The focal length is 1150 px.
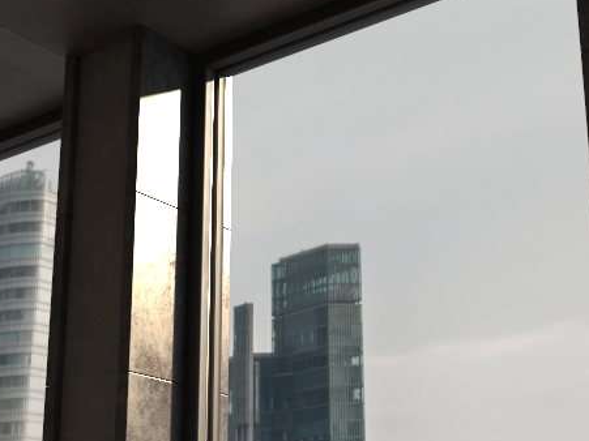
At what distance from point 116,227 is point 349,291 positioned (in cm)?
84

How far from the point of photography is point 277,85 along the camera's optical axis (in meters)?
3.91

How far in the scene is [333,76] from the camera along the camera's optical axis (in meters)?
3.77

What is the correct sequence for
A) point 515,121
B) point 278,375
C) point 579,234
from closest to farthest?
point 579,234
point 515,121
point 278,375

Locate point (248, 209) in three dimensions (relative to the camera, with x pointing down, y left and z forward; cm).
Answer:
(-4, 15, 383)

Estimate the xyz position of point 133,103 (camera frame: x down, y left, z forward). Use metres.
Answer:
(-0.39, 0.54, 3.87)

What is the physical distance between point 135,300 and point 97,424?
409mm

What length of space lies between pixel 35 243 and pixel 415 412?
1884 millimetres

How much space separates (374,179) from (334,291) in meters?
0.36

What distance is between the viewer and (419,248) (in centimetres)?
337

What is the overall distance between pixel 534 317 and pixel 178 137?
58.1 inches

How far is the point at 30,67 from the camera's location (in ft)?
13.9

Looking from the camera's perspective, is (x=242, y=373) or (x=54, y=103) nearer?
(x=242, y=373)

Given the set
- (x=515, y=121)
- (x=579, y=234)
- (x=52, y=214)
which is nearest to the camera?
(x=579, y=234)

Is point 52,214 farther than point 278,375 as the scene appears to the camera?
Yes

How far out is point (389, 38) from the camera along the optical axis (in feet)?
12.0

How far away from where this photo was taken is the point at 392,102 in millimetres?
3588

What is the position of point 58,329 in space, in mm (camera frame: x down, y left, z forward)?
(361, 781, 3795)

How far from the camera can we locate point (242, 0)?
3.81 m

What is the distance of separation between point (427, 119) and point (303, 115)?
49 centimetres

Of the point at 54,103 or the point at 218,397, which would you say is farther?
the point at 54,103

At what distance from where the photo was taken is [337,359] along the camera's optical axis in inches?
136

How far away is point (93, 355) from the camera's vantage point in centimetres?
370
